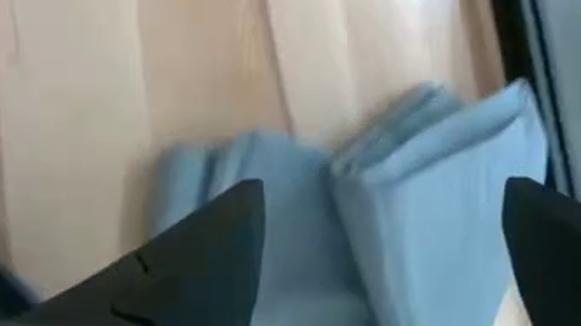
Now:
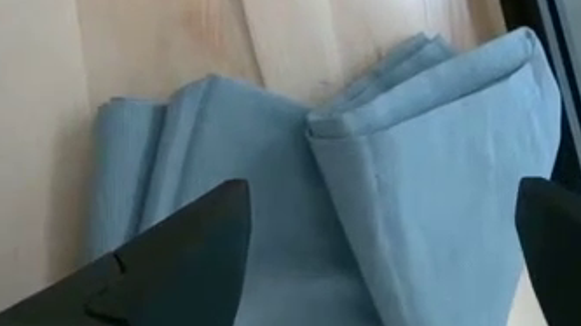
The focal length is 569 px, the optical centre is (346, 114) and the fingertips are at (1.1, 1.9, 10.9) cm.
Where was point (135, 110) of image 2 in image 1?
[190, 158]
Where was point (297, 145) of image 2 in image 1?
[320, 188]
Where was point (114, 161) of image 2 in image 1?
[172, 201]
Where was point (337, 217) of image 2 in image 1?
[350, 248]
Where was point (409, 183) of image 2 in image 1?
[413, 225]
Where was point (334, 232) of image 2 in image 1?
[345, 259]
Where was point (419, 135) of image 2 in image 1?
[424, 184]
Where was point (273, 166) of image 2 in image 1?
[299, 205]
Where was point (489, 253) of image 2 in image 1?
[476, 283]
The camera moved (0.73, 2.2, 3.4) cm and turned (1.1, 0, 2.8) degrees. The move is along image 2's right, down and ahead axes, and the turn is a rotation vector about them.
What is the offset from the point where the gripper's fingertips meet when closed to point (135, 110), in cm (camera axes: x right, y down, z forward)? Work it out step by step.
Match in image 1: (190, 158)
Lens distortion: small
With the camera's turn undone = (190, 158) rotated by (-1.1, 0, -2.8) degrees = (192, 177)
Parallax in y = 177 − 110 = 67 px
Pixels from centre = 177 − 114 = 63 px
Depth = (focal length × move down − pixels from centre × move ahead) / parallax = (569 × 2.2 − 63 × 3.4) / 67 = (1251.8 − 214.2) / 67 = 1037.6 / 67 = 15.5 cm
Right of the camera = (x − centre x) × depth / focal length = (135 − 346) × 15.5 / 569 = -5.7 cm
Down from the camera = (y − centre y) × depth / focal length = (110 − 114) × 15.5 / 569 = -0.1 cm
From the fingertips = (right, down, depth) − fingertips = (-5.7, -0.1, 15.5) − (1.1, 1.9, 10.9) = (-6.8, -2.0, 4.6) cm
Is that point where the fingertips would close? no
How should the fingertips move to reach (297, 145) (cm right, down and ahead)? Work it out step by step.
Match in image 1: (320, 188)
Lens distortion: small
With the camera's turn undone = (320, 188) rotated by (-1.1, 0, -2.8) degrees = (324, 200)
Parallax in y = 200 − 145 = 55 px
Pixels from centre = 200 − 114 = 86 px
Depth = (focal length × move down − pixels from centre × move ahead) / parallax = (569 × 2.2 − 86 × 3.4) / 55 = (1251.8 − 292.4) / 55 = 959.4 / 55 = 17.4 cm
Right of the camera = (x − centre x) × depth / focal length = (297 − 346) × 17.4 / 569 = -1.5 cm
Down from the camera = (y − centre y) × depth / focal length = (145 − 114) × 17.4 / 569 = 0.9 cm
From the fingertips = (right, down, depth) − fingertips = (-1.5, 0.9, 17.4) − (1.1, 1.9, 10.9) = (-2.6, -1.0, 6.5) cm
Is that point where the fingertips would close? no
